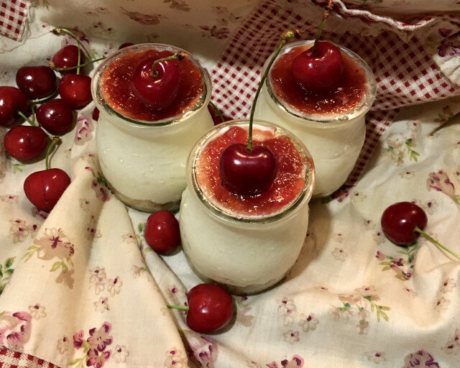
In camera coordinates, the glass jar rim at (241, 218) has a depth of 32.5 cm.
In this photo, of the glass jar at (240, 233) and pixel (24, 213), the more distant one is pixel (24, 213).
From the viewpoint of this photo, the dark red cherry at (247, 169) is 31.8 cm away.
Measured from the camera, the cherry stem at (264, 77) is 33.0 cm away.
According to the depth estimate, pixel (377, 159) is 44.4 cm from the camera.
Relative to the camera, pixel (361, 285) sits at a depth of 39.1 cm.
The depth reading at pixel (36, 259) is 35.7 cm.
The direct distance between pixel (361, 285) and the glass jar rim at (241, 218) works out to 10.2 cm.
